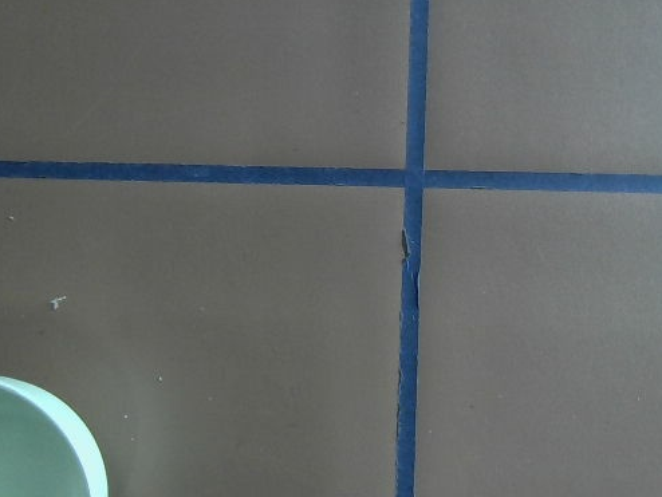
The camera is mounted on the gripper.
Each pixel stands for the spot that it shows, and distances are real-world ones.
As the crow flies, point (192,413) to point (257,3) is two hundred thirty-two millimetres.
Point (48,365) lies at roughly three hundred fifty-eight millimetres from the camera.
Point (192,413) lies at roughly three hundred fifty-one millimetres from the camera.
The depth at point (440,164) is three hundred thirty-eight millimetres.
